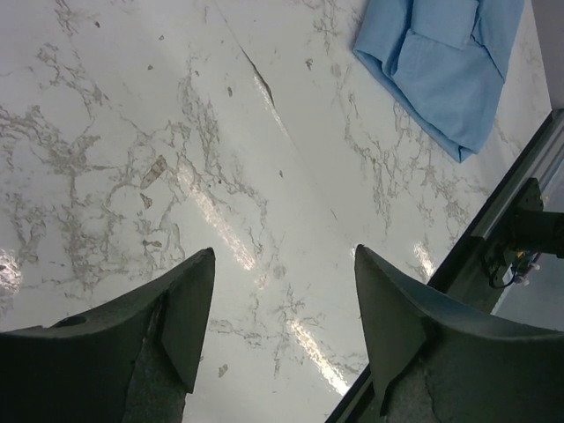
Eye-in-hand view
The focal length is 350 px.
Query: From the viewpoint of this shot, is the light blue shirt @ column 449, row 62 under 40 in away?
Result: yes
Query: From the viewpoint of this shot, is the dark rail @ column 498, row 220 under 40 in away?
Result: yes
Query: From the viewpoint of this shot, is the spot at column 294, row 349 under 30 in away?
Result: yes
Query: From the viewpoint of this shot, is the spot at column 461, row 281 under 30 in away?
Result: yes
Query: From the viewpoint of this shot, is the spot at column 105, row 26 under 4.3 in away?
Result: no
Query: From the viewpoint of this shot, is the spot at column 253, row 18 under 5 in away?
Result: no
